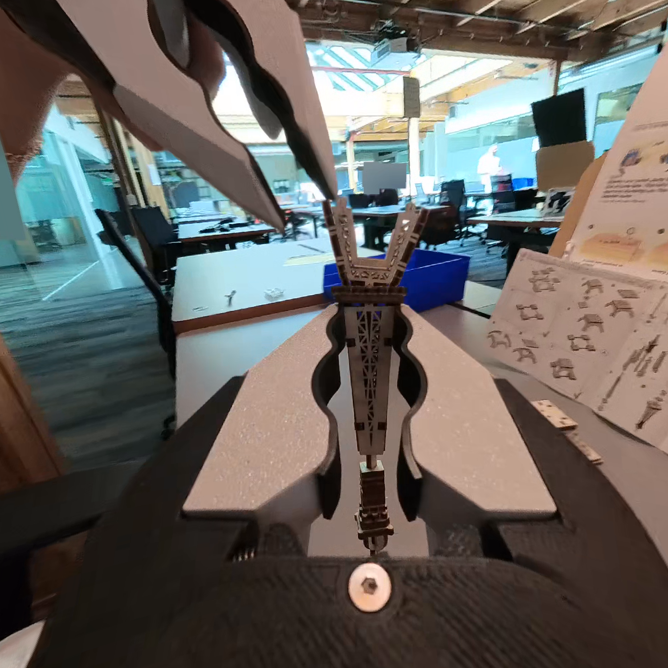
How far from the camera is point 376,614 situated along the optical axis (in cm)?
4.6

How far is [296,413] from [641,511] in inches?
13.63

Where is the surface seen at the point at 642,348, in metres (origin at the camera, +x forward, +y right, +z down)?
(0.364, 0.343, 0.018)

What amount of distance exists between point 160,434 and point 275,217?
1926 millimetres

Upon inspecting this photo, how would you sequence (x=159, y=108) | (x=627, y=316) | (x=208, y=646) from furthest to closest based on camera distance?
1. (x=627, y=316)
2. (x=159, y=108)
3. (x=208, y=646)

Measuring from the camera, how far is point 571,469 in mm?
66

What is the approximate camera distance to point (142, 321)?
3.667 m

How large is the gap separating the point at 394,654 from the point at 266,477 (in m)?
0.036

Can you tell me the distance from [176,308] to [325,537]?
80.1 cm

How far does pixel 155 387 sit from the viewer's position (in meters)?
2.305

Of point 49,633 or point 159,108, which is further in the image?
point 159,108

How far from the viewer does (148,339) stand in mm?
3148

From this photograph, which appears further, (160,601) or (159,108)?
(159,108)

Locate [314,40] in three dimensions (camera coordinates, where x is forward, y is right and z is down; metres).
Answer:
(5.000, -0.233, -3.985)

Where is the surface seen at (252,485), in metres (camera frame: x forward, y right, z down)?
(0.069, -0.015, 0.028)

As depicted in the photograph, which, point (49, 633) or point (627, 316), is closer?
point (49, 633)

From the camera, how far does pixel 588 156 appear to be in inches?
64.70

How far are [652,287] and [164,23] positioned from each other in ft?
1.608

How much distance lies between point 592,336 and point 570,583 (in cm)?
46.8

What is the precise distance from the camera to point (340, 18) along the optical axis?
4891mm

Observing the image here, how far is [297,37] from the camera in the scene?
0.132m

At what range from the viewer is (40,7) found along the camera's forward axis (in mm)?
117

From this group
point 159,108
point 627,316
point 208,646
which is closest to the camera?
point 208,646
